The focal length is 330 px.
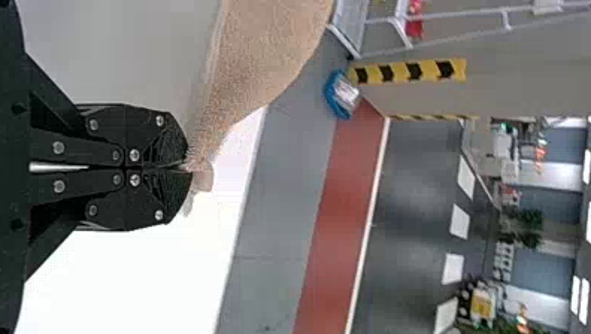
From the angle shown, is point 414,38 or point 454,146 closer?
point 414,38

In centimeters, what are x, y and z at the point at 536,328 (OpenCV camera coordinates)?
(579.1, 389.2, 764.4)

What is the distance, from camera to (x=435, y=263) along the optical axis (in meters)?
5.329

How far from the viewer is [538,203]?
37.973 feet

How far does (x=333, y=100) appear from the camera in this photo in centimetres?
221.3

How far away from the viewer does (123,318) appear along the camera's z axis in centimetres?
41.4

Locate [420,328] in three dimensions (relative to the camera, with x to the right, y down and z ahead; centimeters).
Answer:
(190.5, 247.4, 489.8)

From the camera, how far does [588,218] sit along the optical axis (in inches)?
377.60

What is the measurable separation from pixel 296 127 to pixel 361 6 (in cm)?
111.2

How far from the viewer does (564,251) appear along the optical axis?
10.968m

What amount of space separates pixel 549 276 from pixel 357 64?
1252.1 cm

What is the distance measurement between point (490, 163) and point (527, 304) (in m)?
6.345

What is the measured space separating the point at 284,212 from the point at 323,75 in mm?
958

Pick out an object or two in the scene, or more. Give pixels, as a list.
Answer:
- towel [255, 55]

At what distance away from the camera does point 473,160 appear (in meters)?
7.227

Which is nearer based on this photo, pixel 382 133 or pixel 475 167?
pixel 382 133

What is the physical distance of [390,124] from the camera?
3.264 meters

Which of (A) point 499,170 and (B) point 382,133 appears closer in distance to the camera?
(B) point 382,133
